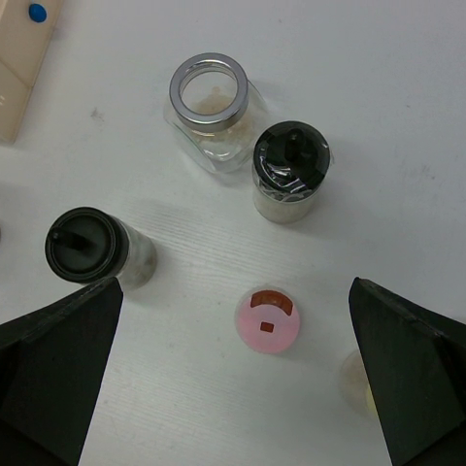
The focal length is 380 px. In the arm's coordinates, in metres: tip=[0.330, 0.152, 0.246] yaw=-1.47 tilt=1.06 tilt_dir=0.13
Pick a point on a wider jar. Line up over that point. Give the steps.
Wider jar: at (215, 109)
Spot straight below the gripper: (247, 297)
Error right in the picture ≈ -0.025 m
Error up in the picture ≈ 0.156 m
Picture right, in the arm's axes = (cos(yaw), sin(yaw)) = (cos(-1.47), sin(-1.47)) = (0.101, -0.995)
Picture up, in the arm's axes = (-sin(yaw), cos(yaw)) = (0.995, 0.101)
Move = error right × picture right + error up × picture up = -0.025 × (0.101, -0.995) + 0.156 × (0.995, 0.101) = (0.153, 0.041) m
Goal = tip + move = (0.330, 0.152) + (0.153, 0.041) = (0.483, 0.193) m
Length of the move = √(0.153² + 0.041²) = 0.158 m
Lined up before moving (within 0.02 m)? 0.158 ≥ 0.02, so no
